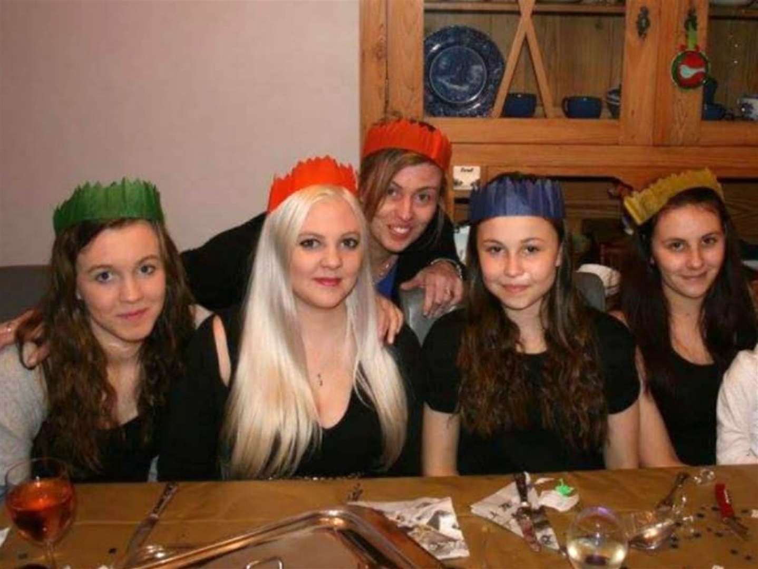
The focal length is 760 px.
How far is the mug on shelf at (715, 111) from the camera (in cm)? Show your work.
Edge pixels: (701, 112), (726, 112)
Actual size ≈ 7.9 cm
Apparent size = 726 - 701 = 25 px
Distance = focal length · actual size / apparent size = 760 · 7.9 / 25 = 240.2 cm
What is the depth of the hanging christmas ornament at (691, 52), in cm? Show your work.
Edge pixels: (690, 8), (689, 90)
Actual size ≈ 25.2 cm
Apparent size = √((690 - 689)² + (90 - 8)²) = 82 px
Distance = focal length · actual size / apparent size = 760 · 25.2 / 82 = 233.6 cm
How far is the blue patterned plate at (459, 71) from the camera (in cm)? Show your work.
Edge pixels: (464, 25), (464, 117)
Actual size ≈ 29.1 cm
Apparent size = 117 - 25 = 92 px
Distance = focal length · actual size / apparent size = 760 · 29.1 / 92 = 240.4 cm
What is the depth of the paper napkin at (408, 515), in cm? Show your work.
Edge pixels: (354, 504), (451, 498)
Actual size ≈ 13.6 cm
Apparent size = √((451 - 354)² + (504 - 498)²) = 97 px
Distance = focal length · actual size / apparent size = 760 · 13.6 / 97 = 106.6 cm
